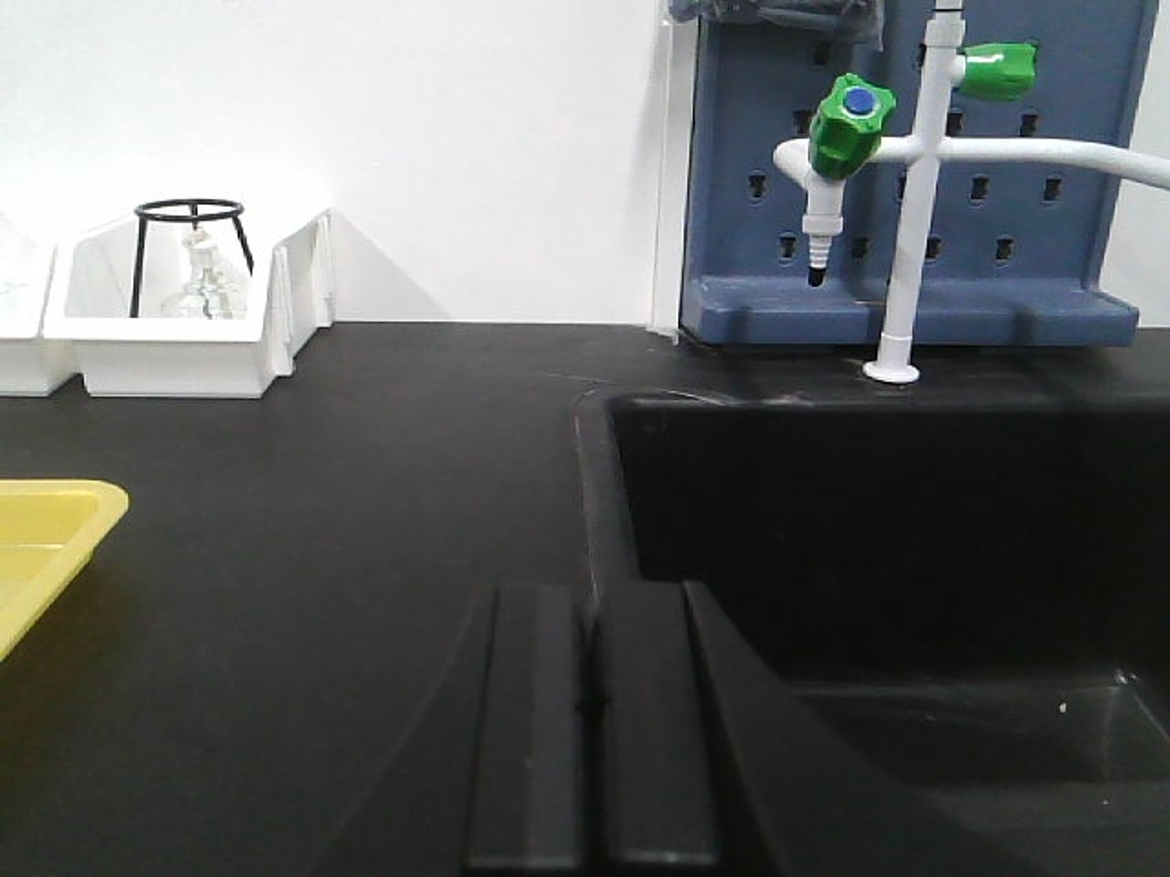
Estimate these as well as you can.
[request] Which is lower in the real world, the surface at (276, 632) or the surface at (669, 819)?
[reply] surface at (276, 632)
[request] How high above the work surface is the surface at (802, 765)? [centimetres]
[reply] 18.9
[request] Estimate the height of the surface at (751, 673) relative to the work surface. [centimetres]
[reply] 18.6
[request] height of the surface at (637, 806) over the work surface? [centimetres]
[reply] 18.5
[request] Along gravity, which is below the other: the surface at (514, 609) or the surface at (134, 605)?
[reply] surface at (134, 605)
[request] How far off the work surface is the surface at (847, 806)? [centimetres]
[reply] 19.1
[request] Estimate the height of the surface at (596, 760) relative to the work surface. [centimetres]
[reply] 18.4
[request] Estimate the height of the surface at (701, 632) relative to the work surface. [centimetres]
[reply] 18.5
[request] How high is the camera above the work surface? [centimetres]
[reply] 24.8
